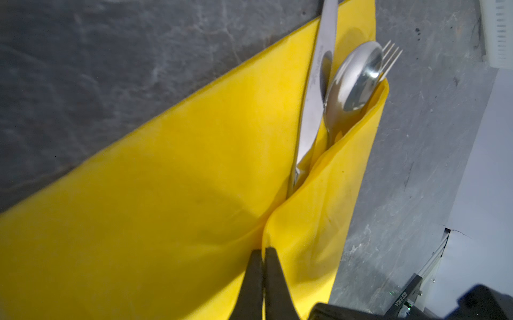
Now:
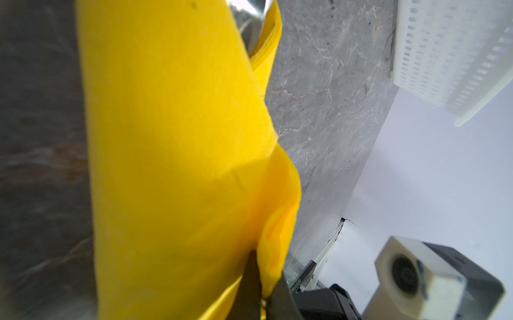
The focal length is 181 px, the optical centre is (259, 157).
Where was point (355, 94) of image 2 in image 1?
[445, 89]
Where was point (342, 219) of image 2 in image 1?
[447, 230]
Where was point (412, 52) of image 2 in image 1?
[506, 33]
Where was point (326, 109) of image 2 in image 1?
[419, 108]
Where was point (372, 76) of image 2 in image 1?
[461, 67]
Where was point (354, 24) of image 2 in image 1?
[437, 35]
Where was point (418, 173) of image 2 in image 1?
out of view
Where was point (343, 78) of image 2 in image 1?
[432, 79]
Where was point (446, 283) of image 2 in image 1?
out of view
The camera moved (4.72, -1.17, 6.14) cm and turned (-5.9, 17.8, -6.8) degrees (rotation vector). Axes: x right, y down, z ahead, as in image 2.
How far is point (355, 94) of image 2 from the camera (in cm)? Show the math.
Match in image 1: (445, 89)
Lens distortion: small
Without the rotation = (445, 89) rotated by (5.9, -17.8, 6.8) degrees = (365, 100)
Shift in x = 365 - 355 = 10 px
Pixels from centre = 365 - 259 = 106 px
Depth = (focal length · move right - pixels from centre · move ahead) / shift = (181 · 4.72 - 106 · 6.14) / 10 = (854.32 - 650.84) / 10 = 203.48 / 10 = 20.3 cm
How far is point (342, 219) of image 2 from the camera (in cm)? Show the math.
Match in image 1: (447, 230)
Lens distortion: small
Without the rotation = (447, 230) rotated by (5.9, -17.8, 6.8) degrees = (347, 210)
Shift in y = 210 - 219 = -9 px, too small to triangulate
Estimated depth ≈ 60.9 cm
